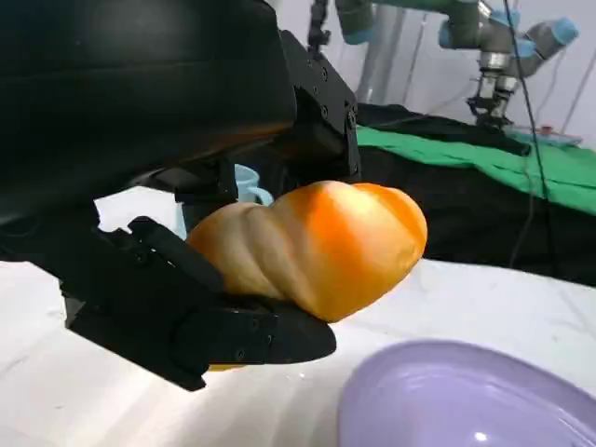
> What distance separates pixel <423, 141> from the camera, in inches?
About 32.3 inches
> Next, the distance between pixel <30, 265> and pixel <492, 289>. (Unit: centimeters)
About 47.7 centimeters
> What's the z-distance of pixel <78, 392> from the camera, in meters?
About 0.214 meters
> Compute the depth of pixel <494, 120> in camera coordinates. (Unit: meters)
About 1.073 meters
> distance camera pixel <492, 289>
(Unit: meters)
About 0.428 meters
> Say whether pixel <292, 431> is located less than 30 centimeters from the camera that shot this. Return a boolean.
True
